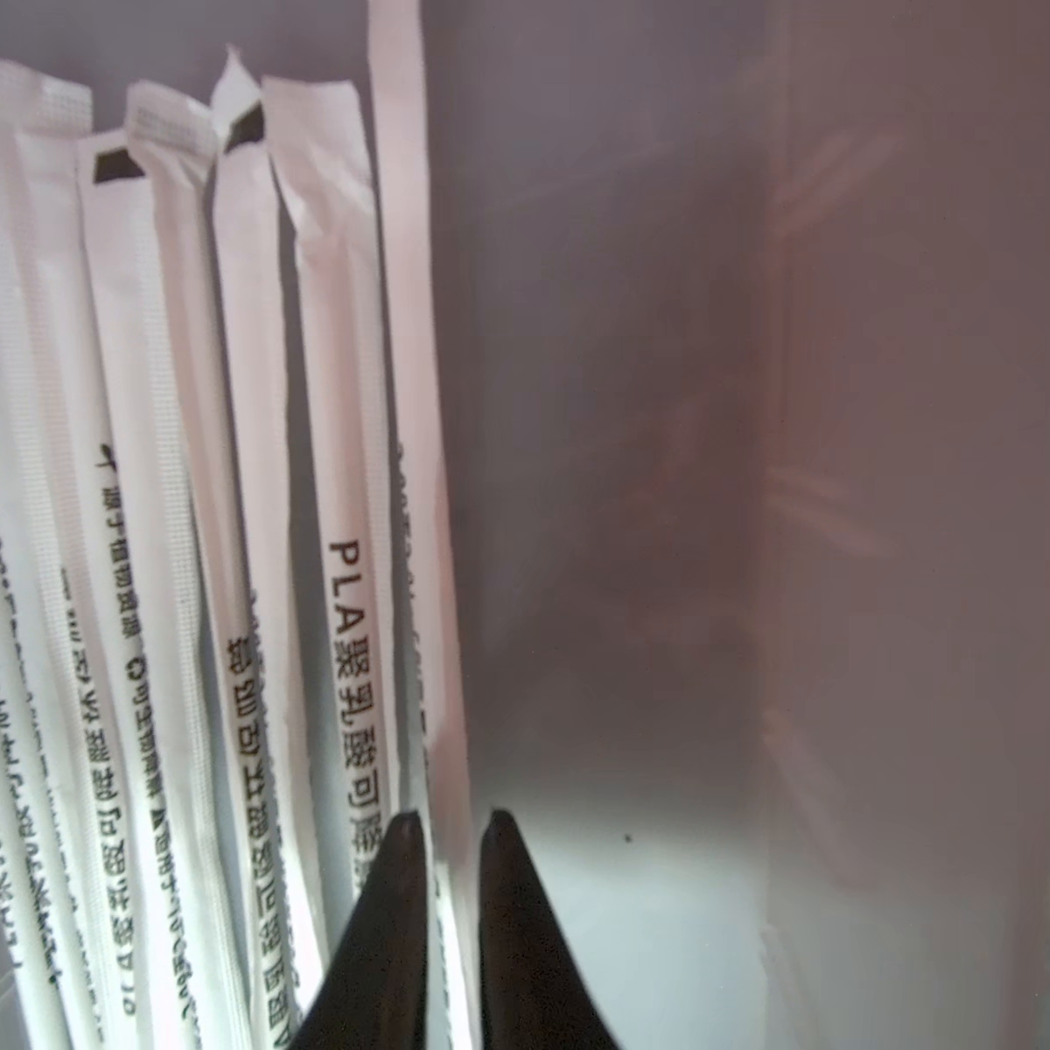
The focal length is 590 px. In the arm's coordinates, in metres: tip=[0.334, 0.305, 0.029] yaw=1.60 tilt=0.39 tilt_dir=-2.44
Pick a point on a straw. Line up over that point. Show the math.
Straw: pixel (407, 364)
Where the gripper would land: (456, 833)
Error right in the picture ≈ -0.011 m
Error up in the picture ≈ 0.073 m
Picture right, in the arm's axes = (cos(yaw), sin(yaw)) = (cos(1.60), sin(1.60)) = (-0.029, 1.000)
Picture up, in the arm's axes = (-sin(yaw), cos(yaw)) = (-1.000, -0.029)
Move = error right * picture right + error up * picture up = -0.011 * (-0.029, 1.000) + 0.073 * (-1.000, -0.029) = (-0.073, -0.013) m
Target = tip + move = (0.334, 0.305) + (-0.073, -0.013) = (0.261, 0.292) m
Distance to move = sqrt((-0.073)^2 + (-0.013)^2) = 0.074 m
Lined up to begin with (within 0.02 m)? 0.074 >= 0.02, so no
